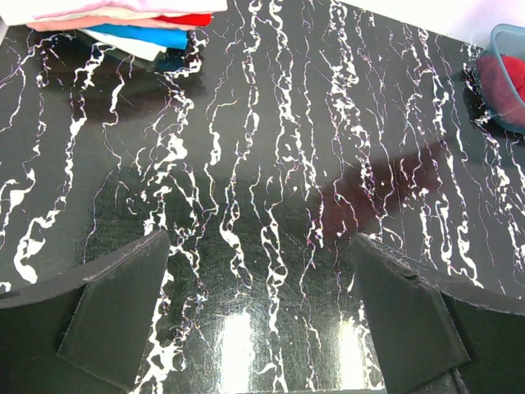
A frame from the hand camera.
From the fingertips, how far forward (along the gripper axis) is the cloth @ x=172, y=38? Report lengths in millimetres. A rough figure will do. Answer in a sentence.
The cloth @ x=172, y=38 lies ahead of the gripper tips, along the gripper axis, by 398 millimetres.
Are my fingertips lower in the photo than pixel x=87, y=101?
Yes.
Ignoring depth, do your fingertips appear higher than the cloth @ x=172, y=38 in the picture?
No.
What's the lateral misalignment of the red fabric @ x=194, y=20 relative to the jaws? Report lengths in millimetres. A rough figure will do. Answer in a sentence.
To be in line with the red fabric @ x=194, y=20, the fingertips should slide 100 millimetres left.
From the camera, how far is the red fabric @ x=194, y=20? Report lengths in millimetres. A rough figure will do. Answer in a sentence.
The camera is separated from the red fabric @ x=194, y=20 by 452 millimetres.
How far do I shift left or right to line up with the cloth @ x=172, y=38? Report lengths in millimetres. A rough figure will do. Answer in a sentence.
With respect to the gripper tips, the lateral displacement of the cloth @ x=172, y=38 is 134 millimetres left.
